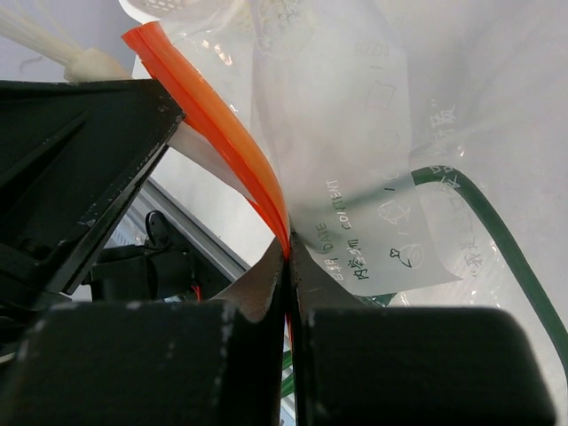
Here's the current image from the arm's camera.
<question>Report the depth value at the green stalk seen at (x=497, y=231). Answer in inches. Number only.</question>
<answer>10.1</answer>
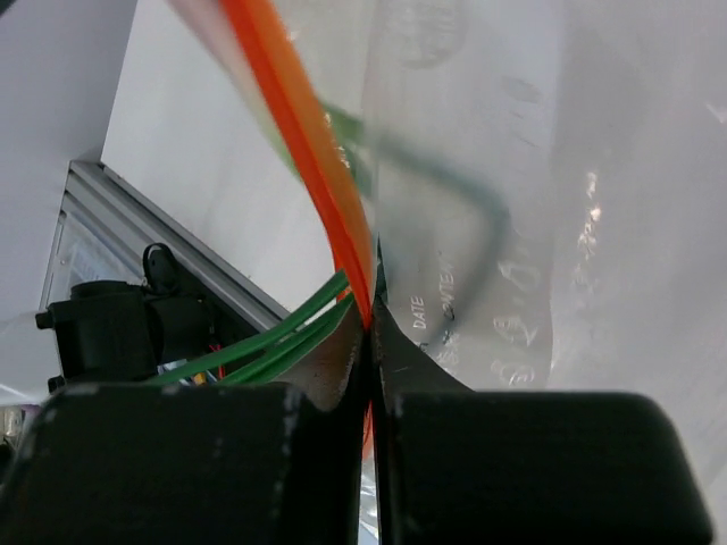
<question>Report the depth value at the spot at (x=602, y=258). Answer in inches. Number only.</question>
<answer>10.6</answer>
